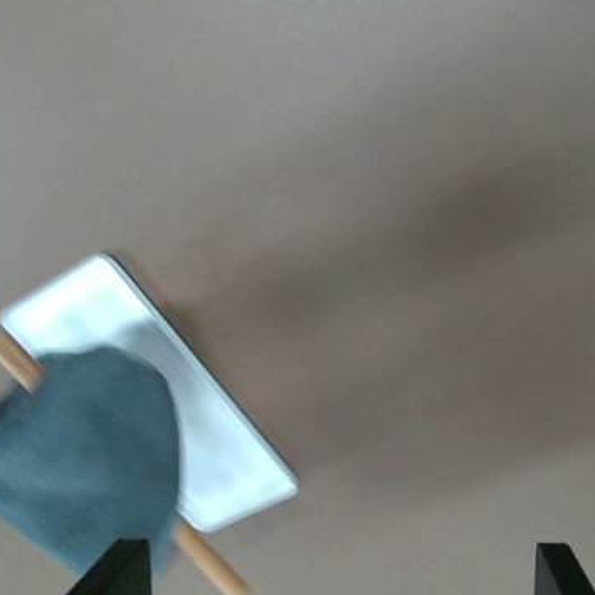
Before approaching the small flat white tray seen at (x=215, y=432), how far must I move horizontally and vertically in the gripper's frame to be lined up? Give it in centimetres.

Left by 12.7cm, then down by 6.9cm.

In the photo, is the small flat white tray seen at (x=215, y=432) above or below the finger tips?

Above.

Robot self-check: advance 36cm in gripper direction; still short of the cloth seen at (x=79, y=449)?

No.

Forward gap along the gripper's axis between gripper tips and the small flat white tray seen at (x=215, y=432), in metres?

0.352m.

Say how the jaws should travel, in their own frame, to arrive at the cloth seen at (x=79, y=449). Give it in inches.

Left by 6.8in, then down by 1.6in, then forward by 8.6in.

